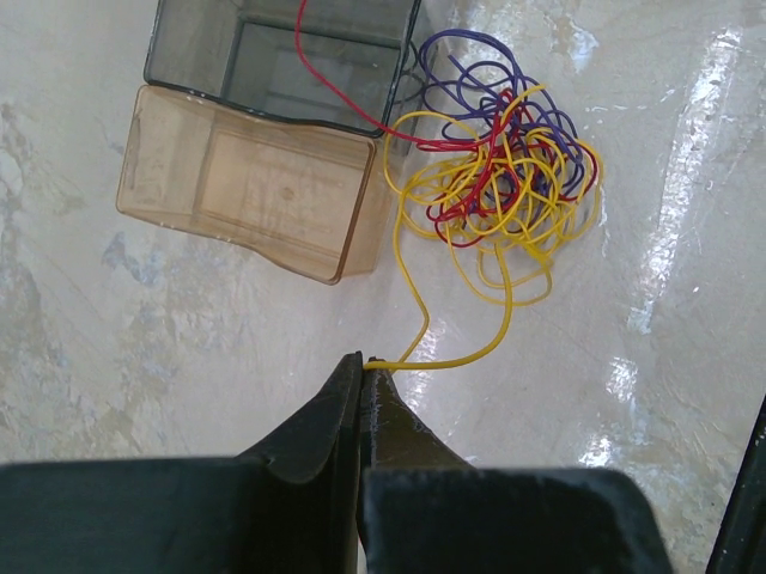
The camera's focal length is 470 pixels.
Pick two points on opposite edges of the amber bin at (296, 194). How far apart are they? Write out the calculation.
Actual size ≈ 16.6 cm
Edge pixels: (124, 156), (386, 219)
Size in pixels = √((386 − 124)² + (219 − 156)²) = 269 px
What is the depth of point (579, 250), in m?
0.275
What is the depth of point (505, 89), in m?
0.273
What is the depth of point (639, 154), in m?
0.263
